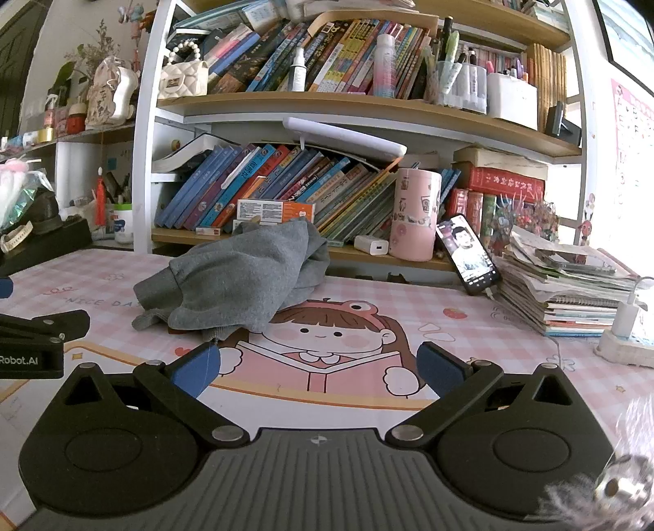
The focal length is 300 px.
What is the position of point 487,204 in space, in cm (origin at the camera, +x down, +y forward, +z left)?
(-14.0, 55.3, -35.0)

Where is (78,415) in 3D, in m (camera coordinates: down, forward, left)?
(0.033, 0.048, 0.055)

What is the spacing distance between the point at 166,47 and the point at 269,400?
69.4 cm

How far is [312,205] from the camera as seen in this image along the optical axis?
54.2 centimetres

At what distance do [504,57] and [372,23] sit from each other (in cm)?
30.9

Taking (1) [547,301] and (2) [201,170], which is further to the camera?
(2) [201,170]

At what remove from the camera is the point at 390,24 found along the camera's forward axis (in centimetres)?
46.7

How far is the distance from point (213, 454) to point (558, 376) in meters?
0.09

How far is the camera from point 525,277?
0.36 m

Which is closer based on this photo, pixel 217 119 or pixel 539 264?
pixel 539 264

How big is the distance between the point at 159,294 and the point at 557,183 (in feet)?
2.58

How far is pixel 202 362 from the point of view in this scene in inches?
4.11

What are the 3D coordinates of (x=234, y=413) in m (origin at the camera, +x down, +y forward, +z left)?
(0.101, 0.197, 0.060)

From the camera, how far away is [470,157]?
0.55m

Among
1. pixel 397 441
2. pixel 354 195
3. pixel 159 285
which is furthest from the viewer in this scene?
pixel 354 195

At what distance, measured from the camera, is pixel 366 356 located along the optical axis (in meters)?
0.29

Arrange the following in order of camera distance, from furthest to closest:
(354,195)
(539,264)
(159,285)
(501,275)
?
(354,195) → (501,275) → (539,264) → (159,285)

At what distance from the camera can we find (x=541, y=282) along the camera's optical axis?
336 millimetres

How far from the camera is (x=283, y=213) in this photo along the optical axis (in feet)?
1.80

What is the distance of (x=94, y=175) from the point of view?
775 mm

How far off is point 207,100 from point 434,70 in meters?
0.43

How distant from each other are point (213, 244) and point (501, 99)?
21.40 inches
